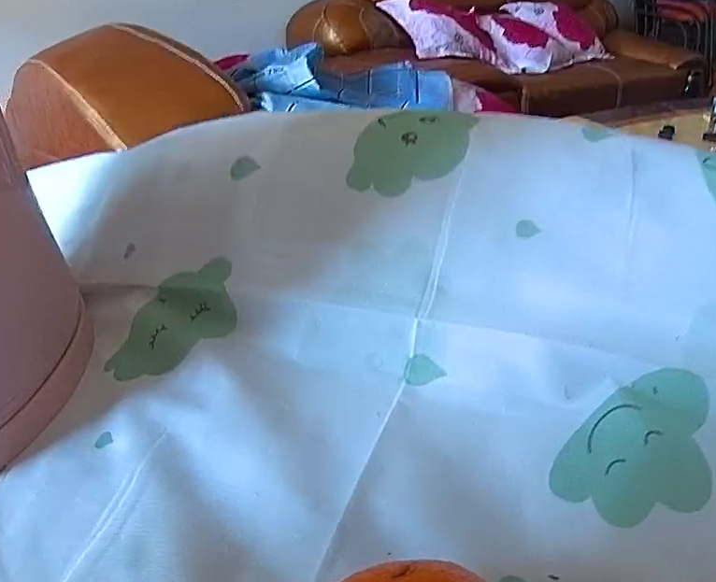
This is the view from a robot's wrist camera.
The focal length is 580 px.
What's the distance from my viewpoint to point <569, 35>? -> Roughly 97.8 inches from the viewpoint.
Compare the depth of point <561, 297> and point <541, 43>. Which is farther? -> That would be point <541, 43>.
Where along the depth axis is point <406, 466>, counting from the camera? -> 6.3 inches.
